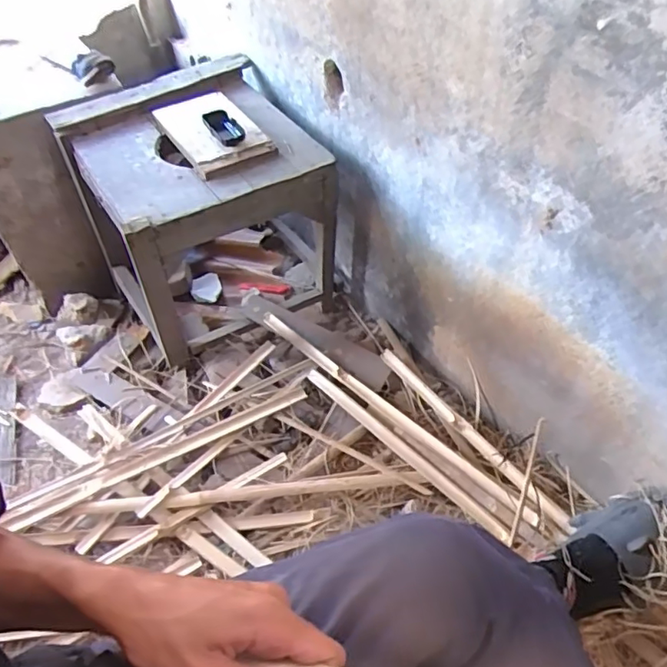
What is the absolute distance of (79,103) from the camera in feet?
3.785

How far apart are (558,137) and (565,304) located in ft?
0.829

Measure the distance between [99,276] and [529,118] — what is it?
39.97 inches

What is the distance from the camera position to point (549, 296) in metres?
0.879

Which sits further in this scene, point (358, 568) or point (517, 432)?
point (517, 432)

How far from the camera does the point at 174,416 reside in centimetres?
117.7

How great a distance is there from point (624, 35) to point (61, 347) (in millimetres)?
1217

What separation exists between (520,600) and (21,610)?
1.257ft

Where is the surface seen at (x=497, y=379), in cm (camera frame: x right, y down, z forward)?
(32.0, 9.1, 110.2)

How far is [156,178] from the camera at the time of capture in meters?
1.052

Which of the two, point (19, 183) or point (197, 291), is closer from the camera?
point (19, 183)

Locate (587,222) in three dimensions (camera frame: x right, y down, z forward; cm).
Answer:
(34.0, -14.9, 75.8)

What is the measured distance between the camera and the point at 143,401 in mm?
1204

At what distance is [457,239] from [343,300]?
482 millimetres

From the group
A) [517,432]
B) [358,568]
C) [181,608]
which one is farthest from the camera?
[517,432]

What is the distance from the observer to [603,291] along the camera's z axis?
0.790 meters

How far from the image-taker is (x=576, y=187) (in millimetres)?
746

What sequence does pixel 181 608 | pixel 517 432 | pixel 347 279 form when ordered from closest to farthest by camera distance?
pixel 181 608 < pixel 517 432 < pixel 347 279

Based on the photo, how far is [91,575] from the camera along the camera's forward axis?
0.363 m

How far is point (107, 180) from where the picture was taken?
3.435 ft

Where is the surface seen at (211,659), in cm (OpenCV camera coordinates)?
(-6.8, 18.1, 31.4)

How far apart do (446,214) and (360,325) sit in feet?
1.484

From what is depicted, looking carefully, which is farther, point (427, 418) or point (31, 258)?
point (31, 258)
